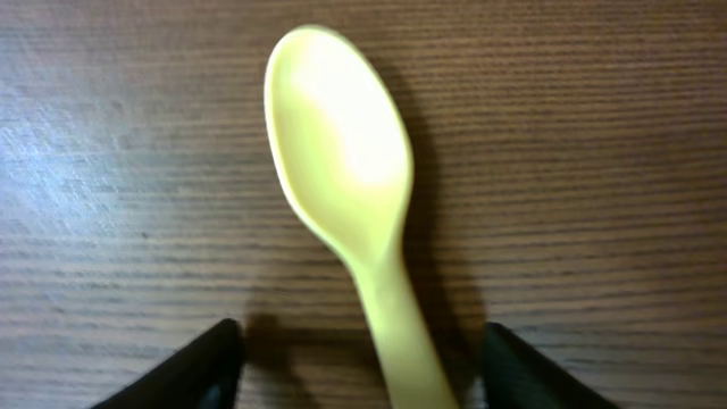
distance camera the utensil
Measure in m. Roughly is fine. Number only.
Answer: 0.09
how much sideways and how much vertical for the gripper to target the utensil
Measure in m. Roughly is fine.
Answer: left by 0.01, then up by 0.05
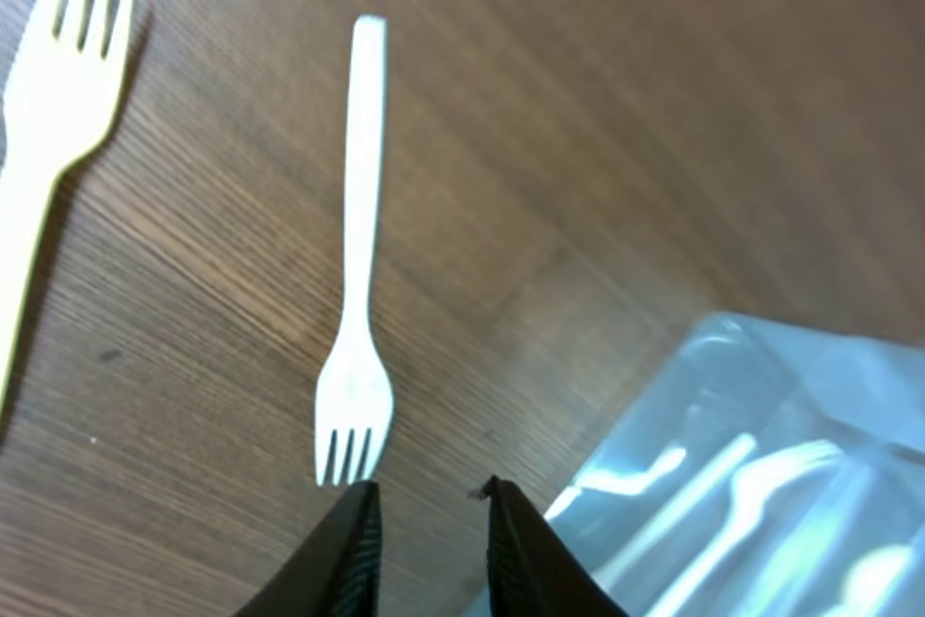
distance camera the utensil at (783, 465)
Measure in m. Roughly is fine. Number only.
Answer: 0.30
